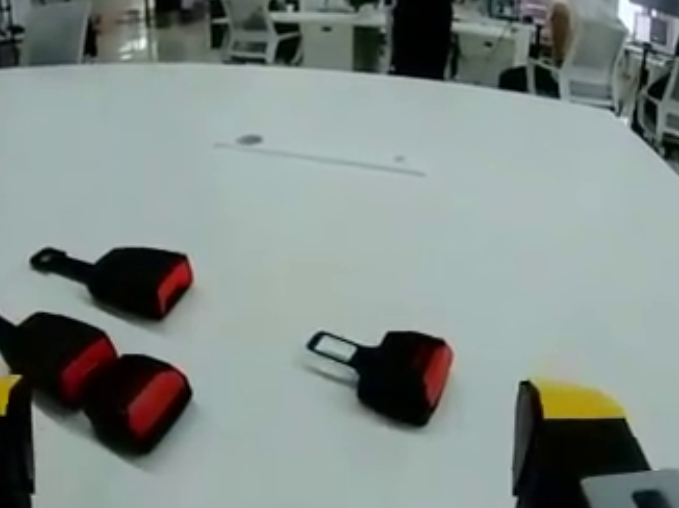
**Question:** Let me know the depth of pixel column 9, row 215. Report lengths in cm. Roughly is fine.
**Answer:** Pixel column 9, row 215 lies at roughly 41 cm from the camera.

**Question:** Assess if pixel column 121, row 338 is at a larger distance from the camera than pixel column 475, row 138.
**Answer:** No.

**Question:** Can you estimate how far pixel column 9, row 215 is from pixel column 144, row 415? Report lengths in cm. Roughly is fine.
**Answer:** From pixel column 144, row 415 to pixel column 9, row 215 it is 37 cm.

**Question:** between pixel column 178, row 44 and pixel column 307, row 73 which is further from camera
**Answer:** From the camera's viewpoint, the farther of pixel column 178, row 44 and pixel column 307, row 73 is pixel column 178, row 44.

**Question:** What is the depth value of pixel column 511, row 261? Report lengths in cm. Roughly is fine.
**Answer:** The distance from the camera to pixel column 511, row 261 is 40 cm.

**Question:** Pixel column 144, row 415: less than 10 cm from camera?
**Answer:** No.

